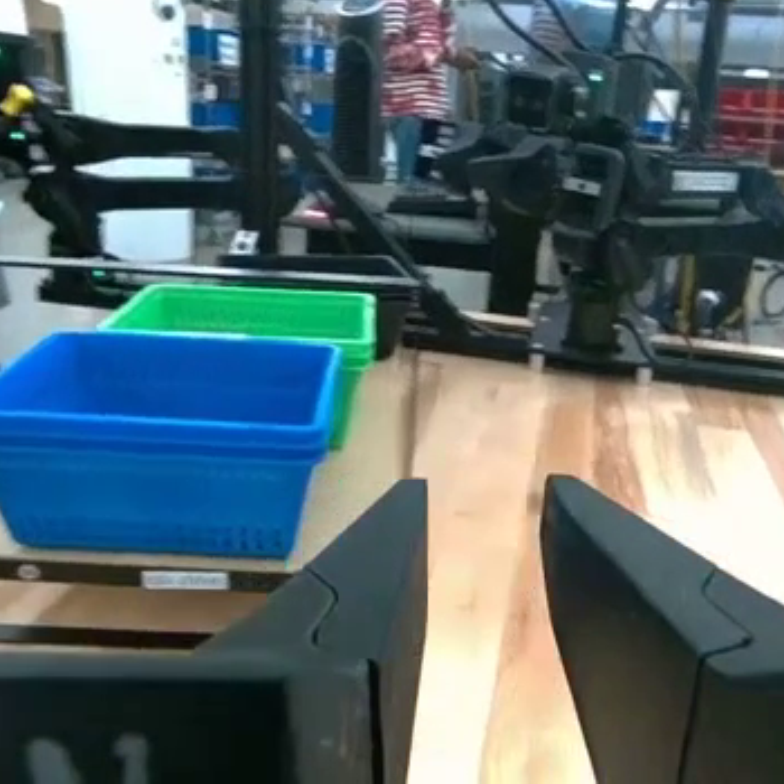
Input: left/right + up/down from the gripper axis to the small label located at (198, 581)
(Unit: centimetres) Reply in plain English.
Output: The sideways and vertical offset from the gripper's axis to the small label located at (198, 581) is 10.9cm to the left and 13.8cm down.
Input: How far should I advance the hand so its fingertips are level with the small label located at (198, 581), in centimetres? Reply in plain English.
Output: The gripper's remaining advance to be level with the small label located at (198, 581) is 17.5cm.
